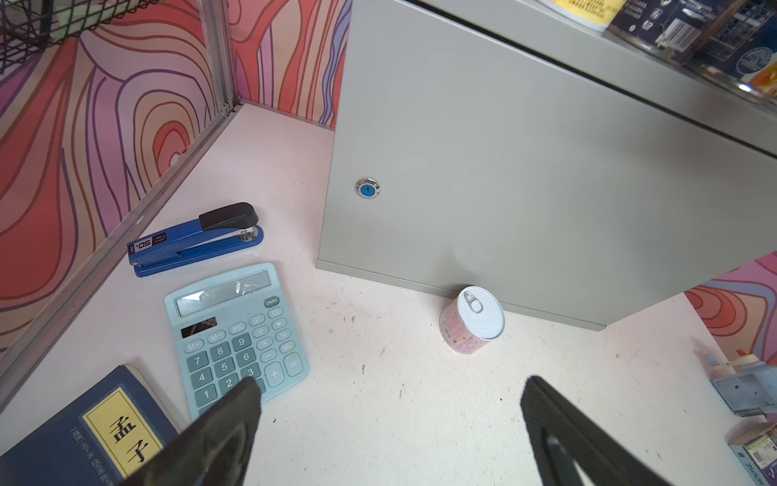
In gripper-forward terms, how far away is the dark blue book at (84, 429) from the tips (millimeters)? 89 mm
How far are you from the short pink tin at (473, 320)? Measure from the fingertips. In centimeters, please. 30.8 cm
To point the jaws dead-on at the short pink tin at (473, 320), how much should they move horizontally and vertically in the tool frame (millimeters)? 117 mm right; 174 mm down
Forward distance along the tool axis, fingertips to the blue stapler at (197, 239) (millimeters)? 253 mm
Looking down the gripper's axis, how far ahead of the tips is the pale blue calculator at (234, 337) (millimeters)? 173 mm
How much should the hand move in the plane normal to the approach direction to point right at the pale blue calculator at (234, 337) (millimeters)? 177 mm left; 147 mm down
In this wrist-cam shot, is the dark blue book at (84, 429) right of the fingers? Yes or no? No
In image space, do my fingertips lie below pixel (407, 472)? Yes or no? No
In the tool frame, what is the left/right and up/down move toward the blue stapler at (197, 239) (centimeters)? 24.6 cm left; 7.0 cm down
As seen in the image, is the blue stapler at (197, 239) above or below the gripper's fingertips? Above
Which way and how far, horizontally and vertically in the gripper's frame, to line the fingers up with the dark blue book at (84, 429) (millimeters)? 275 mm left; 165 mm down
